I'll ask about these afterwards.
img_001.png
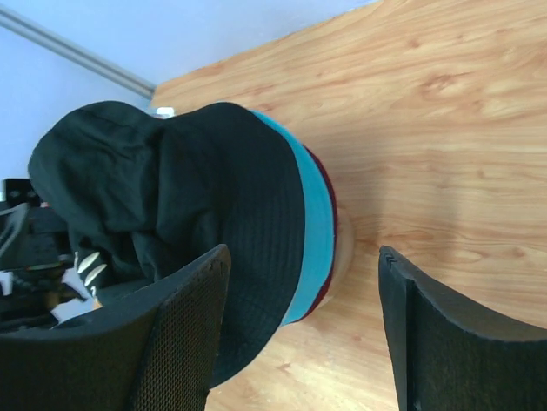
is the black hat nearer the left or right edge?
left
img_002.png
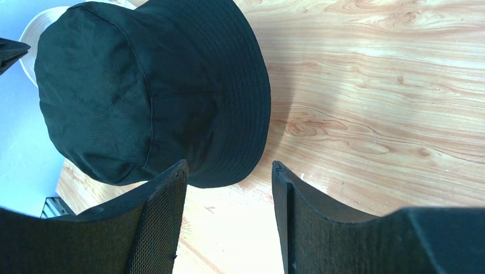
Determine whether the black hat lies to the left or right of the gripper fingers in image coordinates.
left
